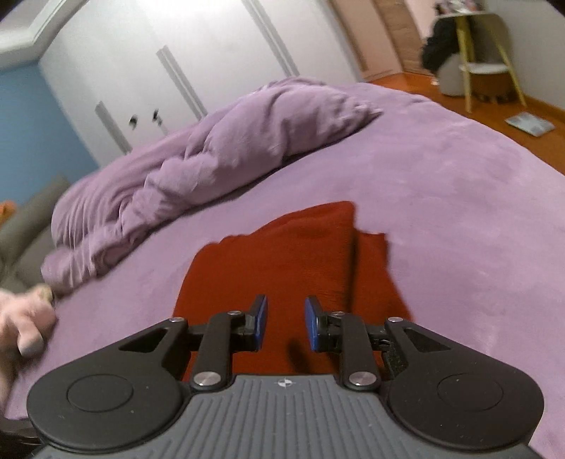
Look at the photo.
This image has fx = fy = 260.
### hey which is further back, point [375, 178] or point [390, 212]
Reply in plain English.
I'd go with point [375, 178].

### Give the 3D distance separating point [387, 257] and point [355, 333]. Reply in plain English.
Somewhere around 18.2 centimetres.

### How far from the camera would you say point [470, 297] is? Reply in plain English.
That's 16.3 centimetres.

